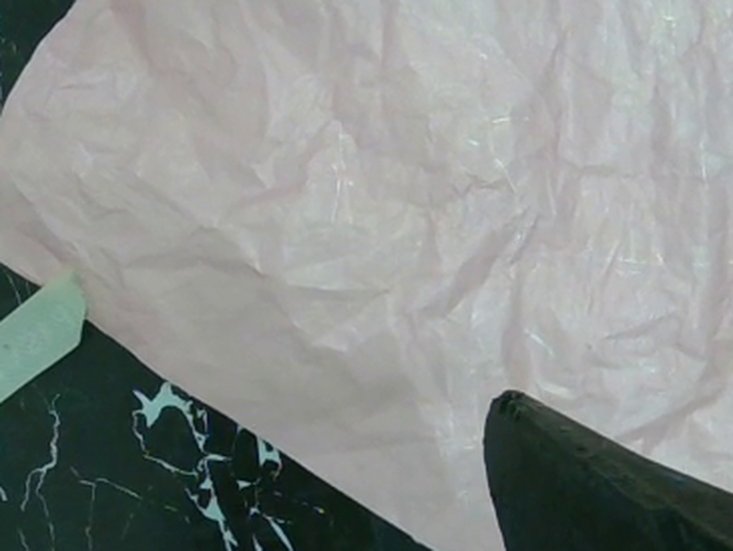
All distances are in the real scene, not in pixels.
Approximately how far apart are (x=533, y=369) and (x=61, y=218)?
176 mm

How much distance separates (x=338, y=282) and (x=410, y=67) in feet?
0.252

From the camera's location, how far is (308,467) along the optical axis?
0.307m

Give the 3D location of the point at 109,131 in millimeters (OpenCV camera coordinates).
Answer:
(-94, -53, 310)

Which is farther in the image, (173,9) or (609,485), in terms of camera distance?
(173,9)

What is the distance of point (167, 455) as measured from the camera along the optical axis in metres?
0.312

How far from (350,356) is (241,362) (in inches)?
1.53

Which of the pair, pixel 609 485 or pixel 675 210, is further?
pixel 675 210

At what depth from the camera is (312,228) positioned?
30.5cm

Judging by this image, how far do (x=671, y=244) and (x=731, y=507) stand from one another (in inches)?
8.19

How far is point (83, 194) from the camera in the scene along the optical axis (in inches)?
12.23

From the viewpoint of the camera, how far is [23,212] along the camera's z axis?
31.3cm

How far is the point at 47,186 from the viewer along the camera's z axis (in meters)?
0.312

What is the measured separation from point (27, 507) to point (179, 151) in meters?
0.148

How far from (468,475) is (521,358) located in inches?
1.72

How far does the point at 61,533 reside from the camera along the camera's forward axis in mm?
316

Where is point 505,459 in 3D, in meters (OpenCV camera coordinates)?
(0.022, 0.030, 0.143)

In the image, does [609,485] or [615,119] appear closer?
[609,485]

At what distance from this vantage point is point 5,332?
316 mm

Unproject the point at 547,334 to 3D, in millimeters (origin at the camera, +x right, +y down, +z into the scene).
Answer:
(59, 20, 300)

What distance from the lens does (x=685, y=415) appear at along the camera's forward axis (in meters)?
0.296
